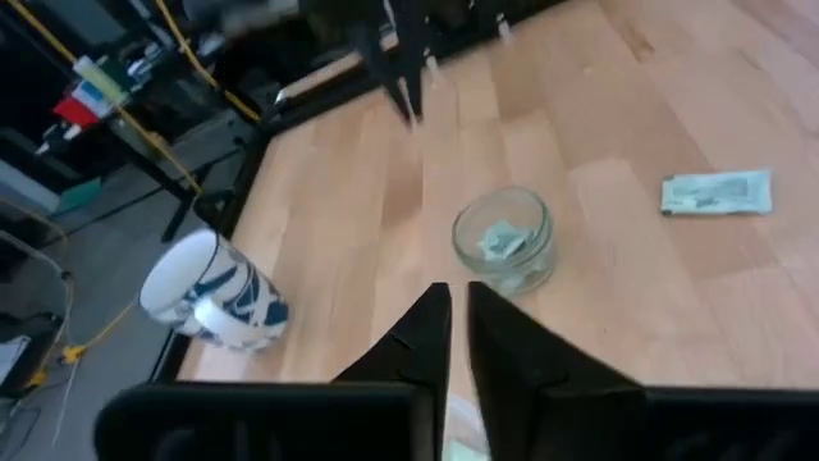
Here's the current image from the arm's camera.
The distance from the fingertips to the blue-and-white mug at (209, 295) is 278 mm.
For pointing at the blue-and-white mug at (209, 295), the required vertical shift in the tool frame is down.
